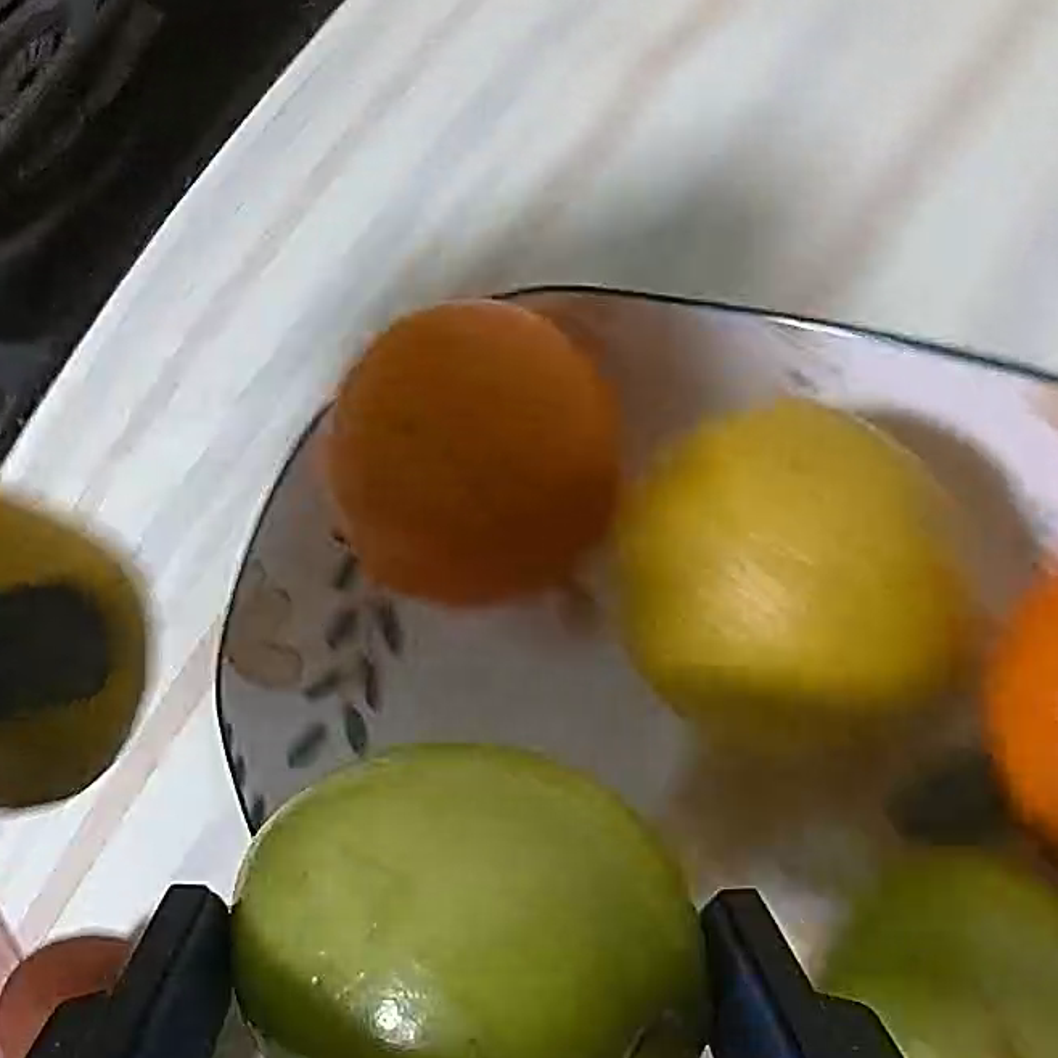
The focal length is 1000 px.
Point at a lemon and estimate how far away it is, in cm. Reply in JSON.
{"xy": [791, 594], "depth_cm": 14.4}
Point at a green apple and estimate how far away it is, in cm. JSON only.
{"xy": [470, 970], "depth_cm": 9.3}
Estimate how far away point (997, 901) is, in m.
0.126
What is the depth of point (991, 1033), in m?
0.114
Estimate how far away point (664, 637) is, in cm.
15.7
